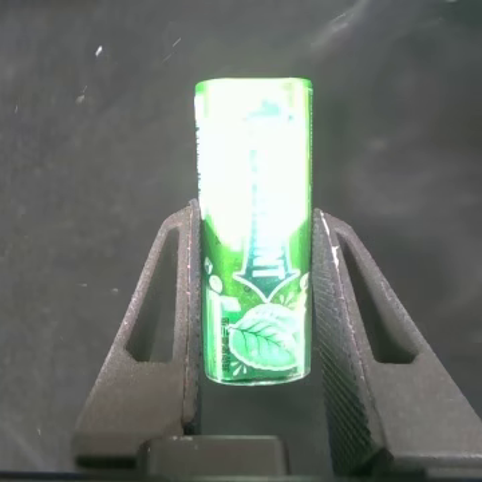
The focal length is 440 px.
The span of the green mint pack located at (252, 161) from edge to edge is 27 millimeters.
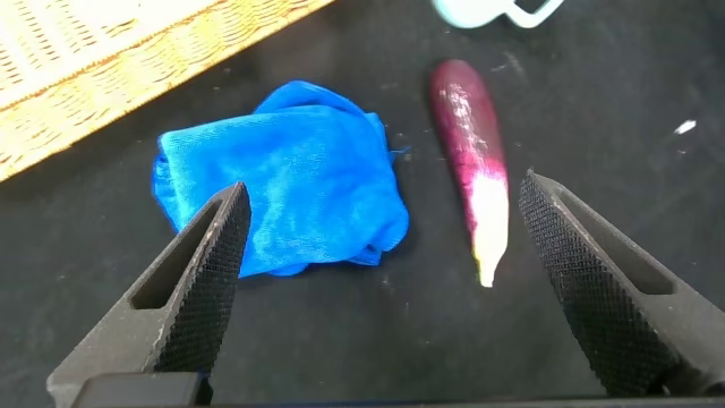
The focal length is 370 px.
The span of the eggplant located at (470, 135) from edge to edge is 35 millimeters.
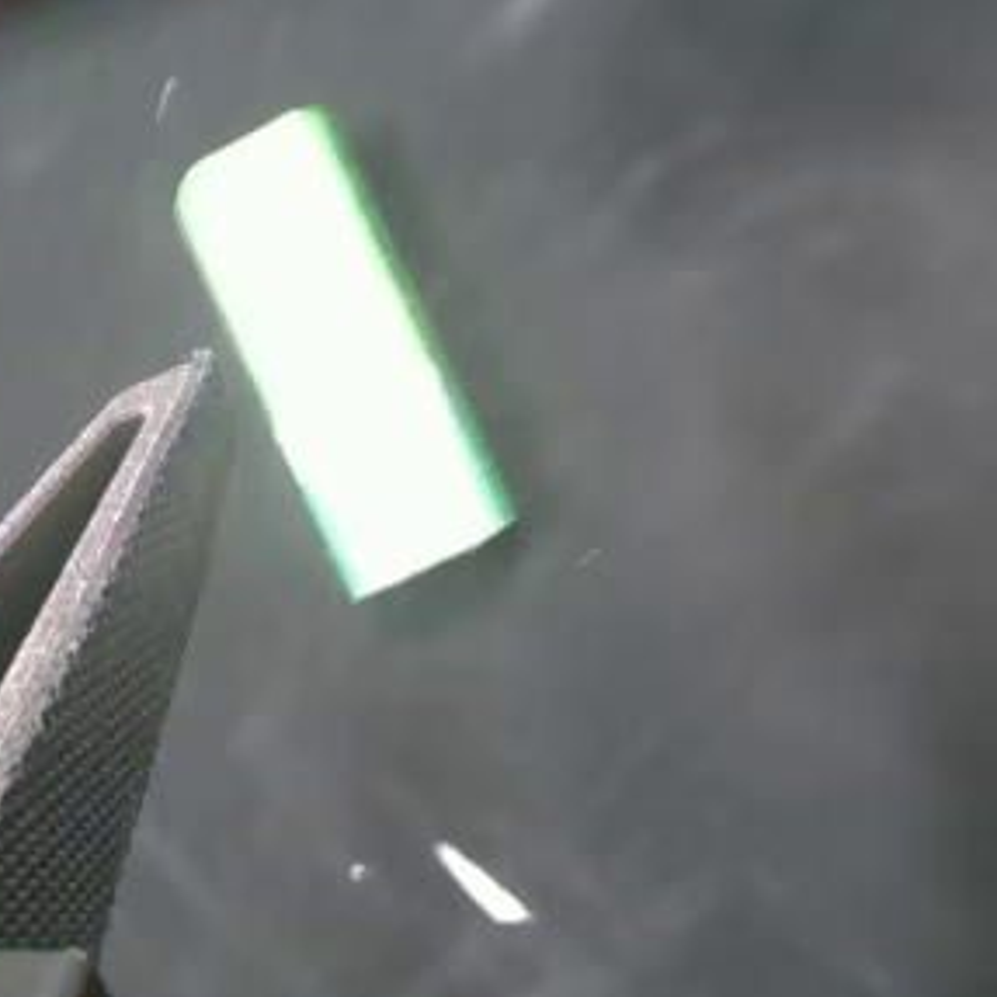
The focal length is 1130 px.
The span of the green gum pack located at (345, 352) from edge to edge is 31 millimeters.
